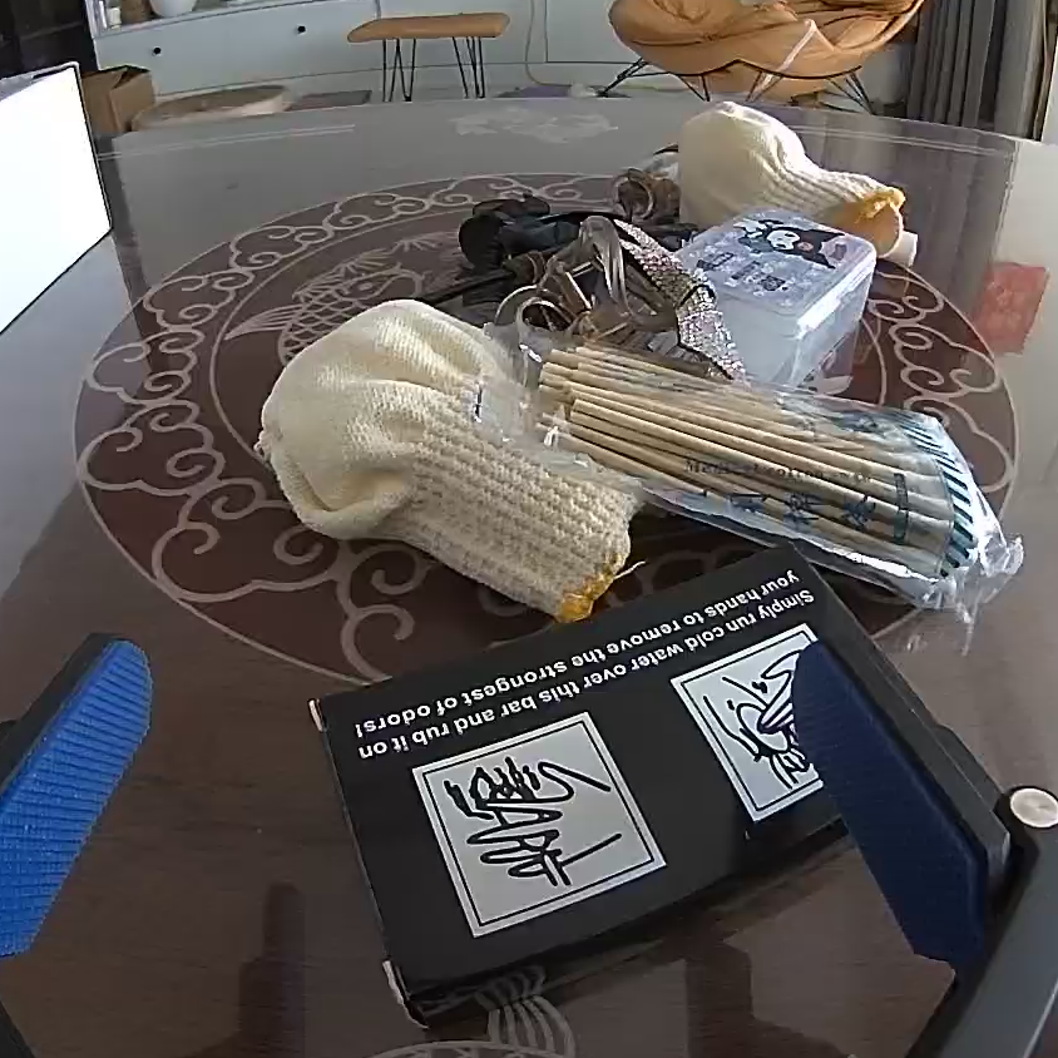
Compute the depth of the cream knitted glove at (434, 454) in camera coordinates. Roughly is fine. About 7 in
